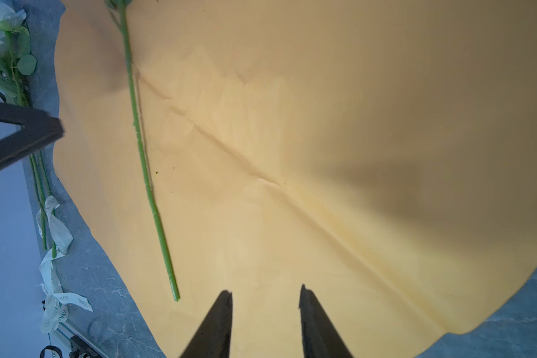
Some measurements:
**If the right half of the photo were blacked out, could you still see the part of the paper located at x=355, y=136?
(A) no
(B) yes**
(A)

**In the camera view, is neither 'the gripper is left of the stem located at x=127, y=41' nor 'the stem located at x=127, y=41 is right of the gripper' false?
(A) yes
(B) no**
(B)

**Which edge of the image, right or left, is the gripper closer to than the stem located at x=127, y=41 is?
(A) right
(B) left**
(A)

